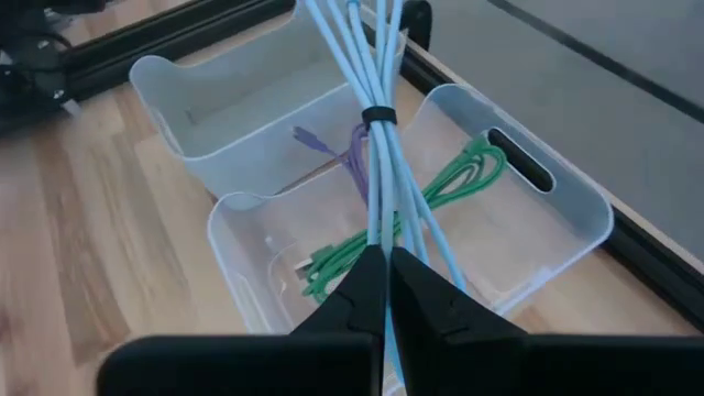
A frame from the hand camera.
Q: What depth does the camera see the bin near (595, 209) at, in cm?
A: 22.7 cm
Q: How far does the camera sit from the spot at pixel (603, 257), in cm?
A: 25.3 cm
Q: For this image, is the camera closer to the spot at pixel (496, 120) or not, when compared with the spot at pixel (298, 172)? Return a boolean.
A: True
